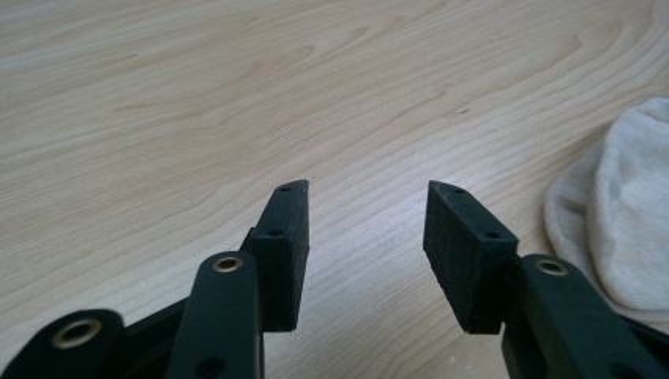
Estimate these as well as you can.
Question: The cloth at (624, 213) or the spot at pixel (456, 278): which one is nearer the camera?
Answer: spot at pixel (456, 278)

Question: Judging from the image, how far is the spot at pixel (235, 237) from the cloth at (624, 213) (inches)?
Answer: 7.6

Question: Could you estimate how far the spot at pixel (390, 46) is from the camera (inches)?
Answer: 10.2

Question: whats closer to the camera the spot at pixel (433, 343) or the spot at pixel (220, 218)
Answer: spot at pixel (433, 343)

Question: How do the spot at pixel (308, 313) and the spot at pixel (202, 228) compare, which is closer to the camera?
Answer: spot at pixel (308, 313)

Question: Estimate, in the real 3D scene, the distance from the spot at pixel (308, 313) to the spot at pixel (456, 278). Answer in inches.
Answer: 3.0

Question: Please tell me the depth of the spot at pixel (235, 237) as seen from the camera. Answer in inches.
Answer: 6.5

Question: What's the straight distance from the spot at pixel (220, 218) over to the spot at pixel (202, 228) (inches)?
Answer: 0.4

